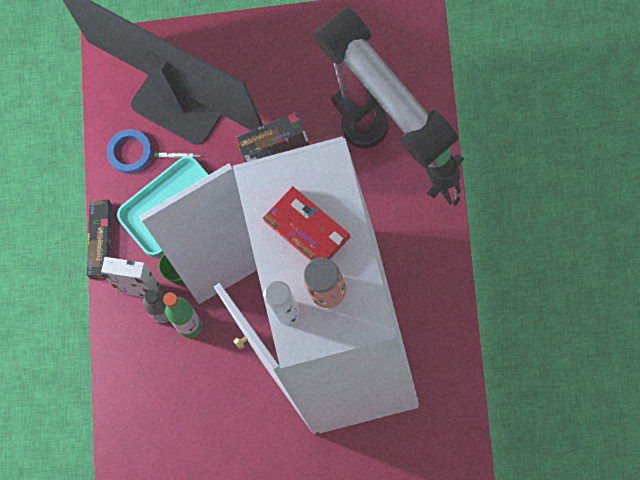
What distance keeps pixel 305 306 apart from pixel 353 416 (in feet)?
1.822

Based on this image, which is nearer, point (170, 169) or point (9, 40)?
point (170, 169)

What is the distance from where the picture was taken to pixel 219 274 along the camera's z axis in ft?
13.631

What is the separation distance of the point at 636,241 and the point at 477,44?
766 millimetres

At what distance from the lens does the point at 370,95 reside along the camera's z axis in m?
4.132

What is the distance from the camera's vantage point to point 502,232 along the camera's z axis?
512.1 cm

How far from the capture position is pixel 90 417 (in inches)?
200.99

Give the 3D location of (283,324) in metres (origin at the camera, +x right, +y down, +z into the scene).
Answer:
(-0.073, 0.168, 3.562)

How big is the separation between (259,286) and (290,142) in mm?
357

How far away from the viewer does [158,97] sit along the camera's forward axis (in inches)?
174.16

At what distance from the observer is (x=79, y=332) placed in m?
5.189

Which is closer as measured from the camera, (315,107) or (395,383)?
(395,383)

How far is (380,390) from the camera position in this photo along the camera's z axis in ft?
12.735

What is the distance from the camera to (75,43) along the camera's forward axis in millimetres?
5480

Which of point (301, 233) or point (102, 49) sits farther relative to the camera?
point (102, 49)

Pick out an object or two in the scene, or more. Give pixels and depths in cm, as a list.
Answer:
- bottle [182, 316]: 408.7 cm
- monitor [174, 79]: 424.3 cm

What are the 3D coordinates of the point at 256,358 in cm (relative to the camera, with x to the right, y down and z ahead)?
(-14.9, 27.8, 419.5)

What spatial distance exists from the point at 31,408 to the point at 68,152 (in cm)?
78.5
